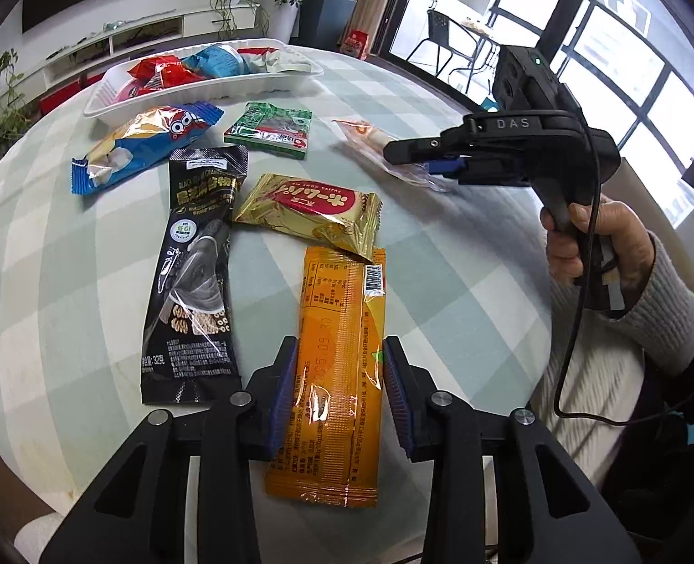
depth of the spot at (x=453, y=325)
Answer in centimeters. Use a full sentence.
The spot at (x=453, y=325) is at a depth of 16.9 centimeters.
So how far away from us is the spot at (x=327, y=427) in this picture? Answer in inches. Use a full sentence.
Looking through the camera, the spot at (x=327, y=427) is about 4.1 inches away.
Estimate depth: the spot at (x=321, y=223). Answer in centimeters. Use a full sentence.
Along the camera's viewing axis, the spot at (x=321, y=223) is 15.3 centimeters out.
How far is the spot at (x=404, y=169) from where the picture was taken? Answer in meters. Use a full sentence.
The distance between the lens and the spot at (x=404, y=169) is 0.212 meters.
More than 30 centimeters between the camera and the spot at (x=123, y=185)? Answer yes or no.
no
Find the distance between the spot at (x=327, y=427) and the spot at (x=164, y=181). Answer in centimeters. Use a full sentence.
A straight line from the spot at (x=327, y=427) to the spot at (x=164, y=181) would be 19.6 centimeters long.
